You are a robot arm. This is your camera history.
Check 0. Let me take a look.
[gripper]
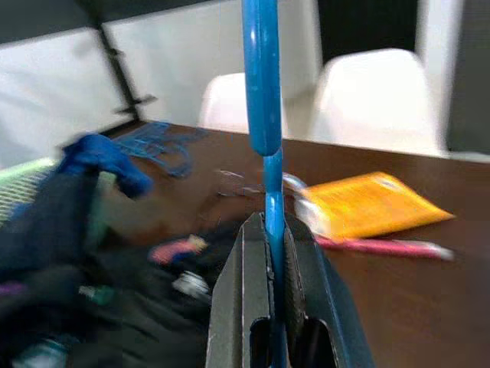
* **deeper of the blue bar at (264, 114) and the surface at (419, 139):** the surface at (419, 139)
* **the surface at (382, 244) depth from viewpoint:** 12.6 inches
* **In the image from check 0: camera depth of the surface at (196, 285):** 11.2 inches
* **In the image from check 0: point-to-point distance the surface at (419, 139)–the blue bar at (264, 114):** 34.5 inches
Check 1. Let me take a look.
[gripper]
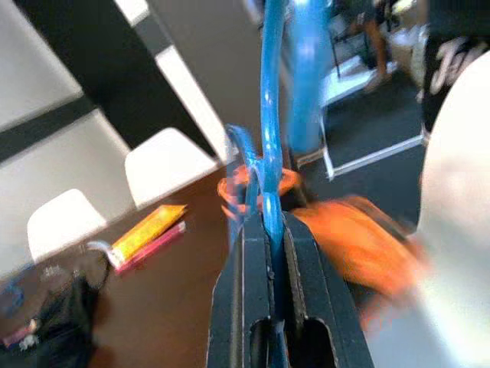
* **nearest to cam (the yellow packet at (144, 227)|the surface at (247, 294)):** the surface at (247, 294)
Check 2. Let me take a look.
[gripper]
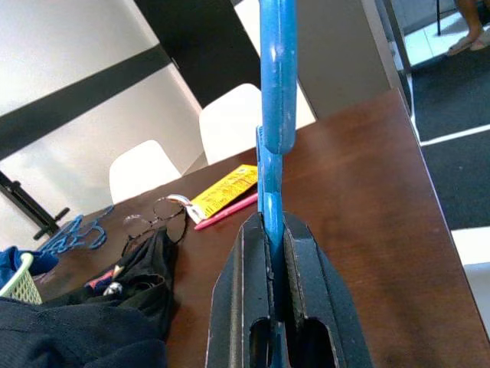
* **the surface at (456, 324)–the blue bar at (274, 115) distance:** 7.1 inches
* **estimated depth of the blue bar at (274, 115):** 3.2 inches
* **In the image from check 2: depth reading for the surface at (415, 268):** 8.7 inches
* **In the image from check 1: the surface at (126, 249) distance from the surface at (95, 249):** 6.3 inches
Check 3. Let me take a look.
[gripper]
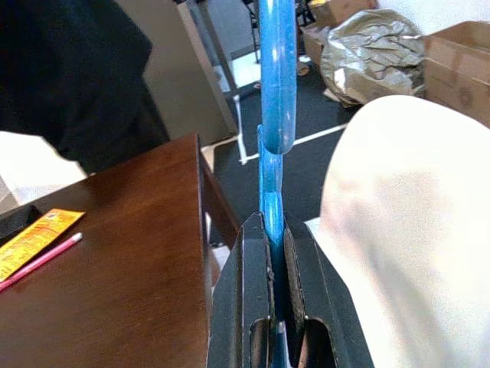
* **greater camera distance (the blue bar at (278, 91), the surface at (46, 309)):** the surface at (46, 309)
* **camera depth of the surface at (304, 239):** 3.3 inches
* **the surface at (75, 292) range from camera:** 13.8 inches
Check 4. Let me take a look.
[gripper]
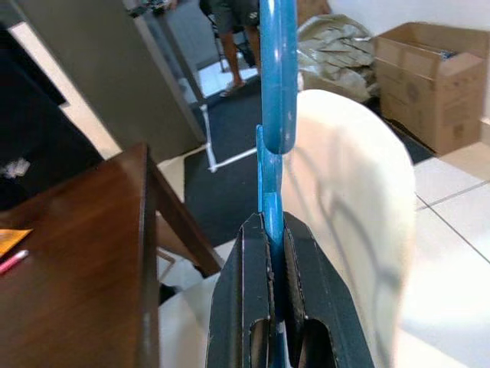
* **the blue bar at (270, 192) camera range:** 3.5 inches
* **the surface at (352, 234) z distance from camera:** 7.1 inches
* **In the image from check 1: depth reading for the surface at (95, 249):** 25.6 inches
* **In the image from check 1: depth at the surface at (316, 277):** 2.9 inches
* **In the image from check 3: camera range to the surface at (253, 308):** 2.6 inches
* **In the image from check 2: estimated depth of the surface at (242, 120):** 41.9 inches
